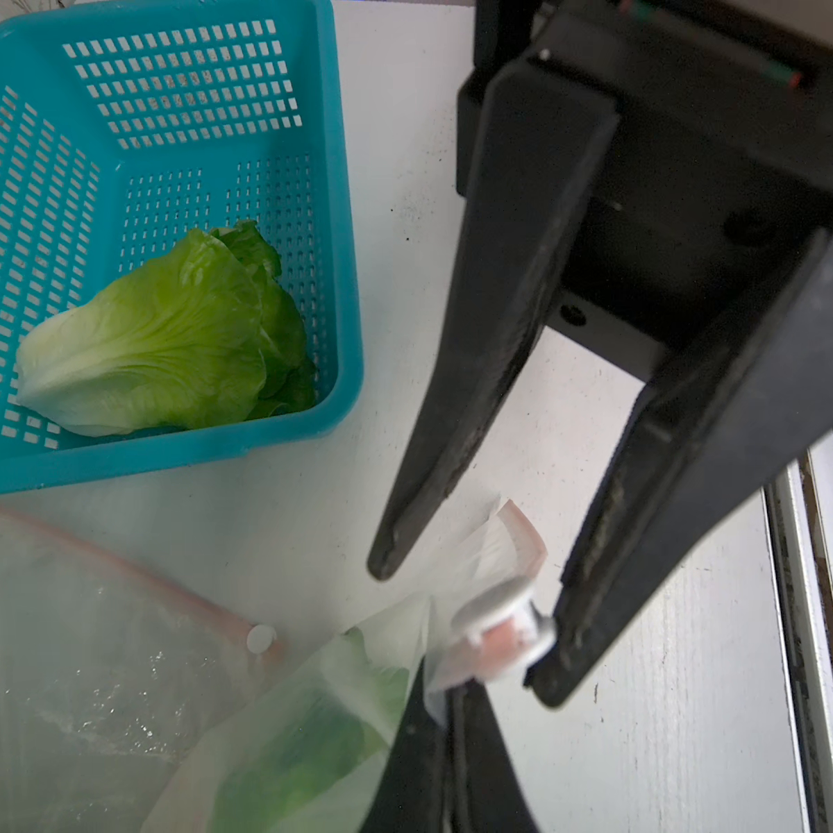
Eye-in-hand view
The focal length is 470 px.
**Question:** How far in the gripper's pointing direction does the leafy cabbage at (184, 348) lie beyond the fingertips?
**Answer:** 0.199 m

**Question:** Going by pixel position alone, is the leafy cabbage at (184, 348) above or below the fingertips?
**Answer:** above

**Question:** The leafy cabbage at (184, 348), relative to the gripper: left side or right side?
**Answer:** left

